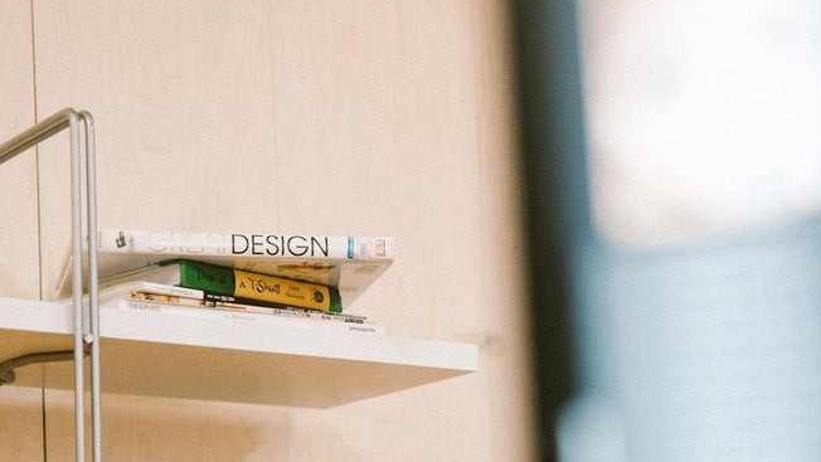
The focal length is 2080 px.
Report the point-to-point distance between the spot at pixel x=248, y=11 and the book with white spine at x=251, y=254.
About 1.9ft
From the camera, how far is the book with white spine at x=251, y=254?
About 6.8ft
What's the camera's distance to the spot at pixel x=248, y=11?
About 8.3ft
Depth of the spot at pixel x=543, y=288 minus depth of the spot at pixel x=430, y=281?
About -5.1ft
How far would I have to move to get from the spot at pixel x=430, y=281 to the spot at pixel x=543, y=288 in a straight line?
About 5.1ft
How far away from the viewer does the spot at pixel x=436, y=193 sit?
About 8.9ft
